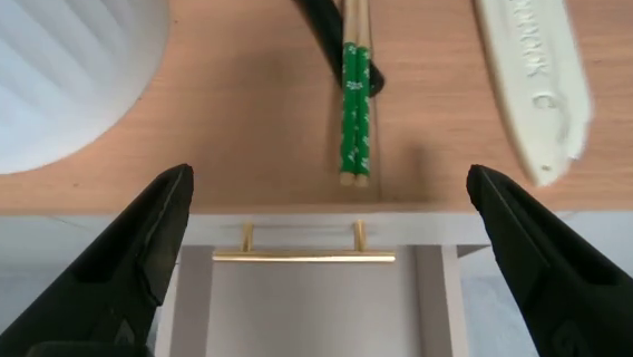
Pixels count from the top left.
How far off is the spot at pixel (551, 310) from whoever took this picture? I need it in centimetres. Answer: about 8.9 cm
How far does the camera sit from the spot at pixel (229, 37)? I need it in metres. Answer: about 0.234 m
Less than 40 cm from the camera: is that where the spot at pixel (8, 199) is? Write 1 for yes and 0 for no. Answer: 1
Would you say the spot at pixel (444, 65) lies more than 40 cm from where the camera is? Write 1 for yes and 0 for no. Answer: 0
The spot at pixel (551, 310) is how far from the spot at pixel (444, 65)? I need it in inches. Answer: about 6.5 in
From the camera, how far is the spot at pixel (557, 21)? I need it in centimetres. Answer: about 21.7 cm
